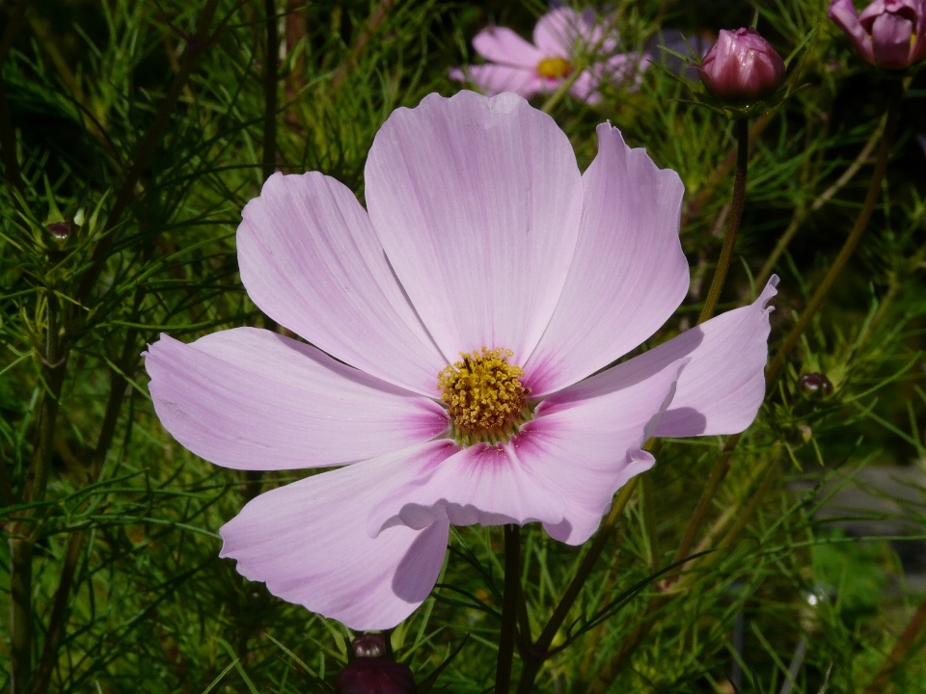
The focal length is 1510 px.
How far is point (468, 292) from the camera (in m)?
0.202
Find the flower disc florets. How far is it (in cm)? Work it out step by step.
Position in the image: (484, 396)
Edges: (475, 351), (494, 442)
Apparent size = √((494 − 475)² + (442 − 351)²) = 93 px
Physical size ≈ 1.2 cm
Distance from the camera = focal length × physical size ÷ apparent size = 1510 × 1.2 ÷ 93 = 19.5 cm
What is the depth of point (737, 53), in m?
0.175
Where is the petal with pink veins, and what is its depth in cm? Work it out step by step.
Position in the image: (281, 403)
Edges: (150, 383), (443, 429)
Apparent size = √((443 − 150)² + (429 − 383)²) = 297 px
Physical size ≈ 3.6 cm
Distance from the camera = focal length × physical size ÷ apparent size = 1510 × 3.6 ÷ 297 = 18.3 cm
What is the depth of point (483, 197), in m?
0.196
